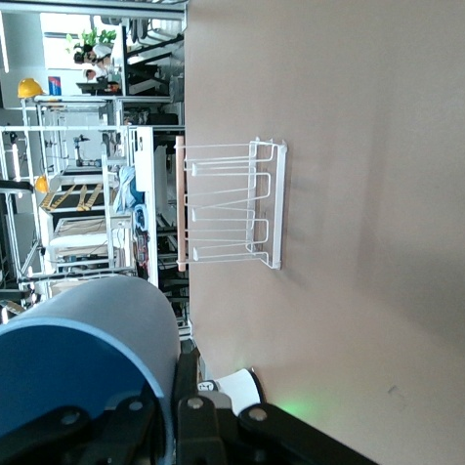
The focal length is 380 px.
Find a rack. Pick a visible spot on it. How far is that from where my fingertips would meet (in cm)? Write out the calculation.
Where the fingertips would meet: at (174, 373), depth ≈ 16.4 cm
Rack: at (227, 205), depth ≈ 100.4 cm
Ahead = object depth - fingertip depth = 100.4 - 16.4 = 84.0 cm
Right of the fingertips ≈ 8.3 cm
Down from the fingertips ≈ -14.0 cm
Straight-line distance = √(ahead² + right² + down²) = √(84.0² + 8.3² + (-14.0)²) = 85.6 cm
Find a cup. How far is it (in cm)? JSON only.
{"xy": [61, 362], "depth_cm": 18.4}
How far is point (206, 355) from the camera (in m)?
1.40
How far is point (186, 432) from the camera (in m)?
0.10
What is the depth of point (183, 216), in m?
0.79
